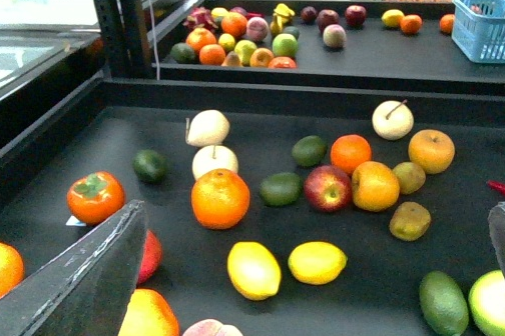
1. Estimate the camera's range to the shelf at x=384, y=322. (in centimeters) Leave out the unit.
52.5
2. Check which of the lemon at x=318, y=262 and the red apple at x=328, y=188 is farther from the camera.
red apple
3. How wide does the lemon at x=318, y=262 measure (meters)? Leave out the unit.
0.083
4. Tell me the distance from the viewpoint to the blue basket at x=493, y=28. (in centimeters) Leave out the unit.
134.5
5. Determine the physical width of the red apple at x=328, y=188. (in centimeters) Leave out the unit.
8.0
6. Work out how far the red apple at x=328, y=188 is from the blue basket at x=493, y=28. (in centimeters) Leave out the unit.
102.8
